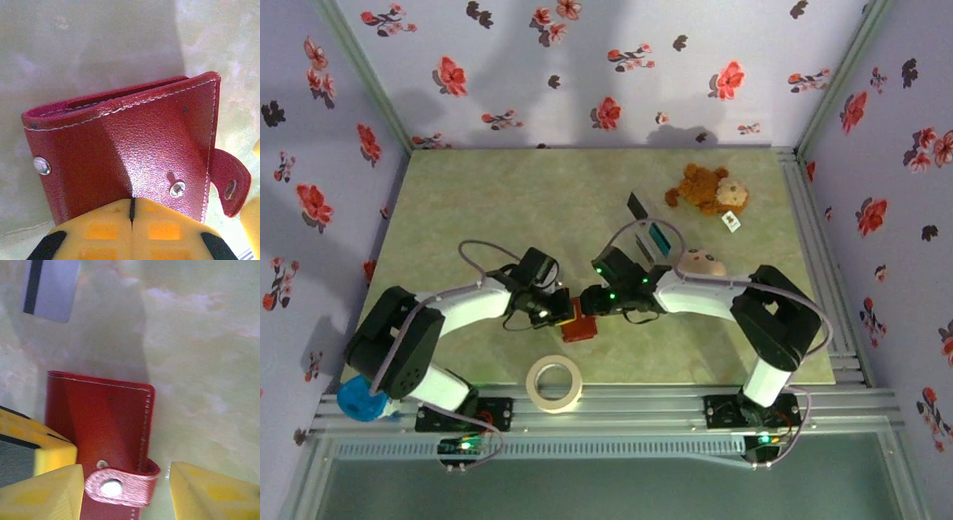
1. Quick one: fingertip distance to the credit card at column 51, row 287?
13.8 cm
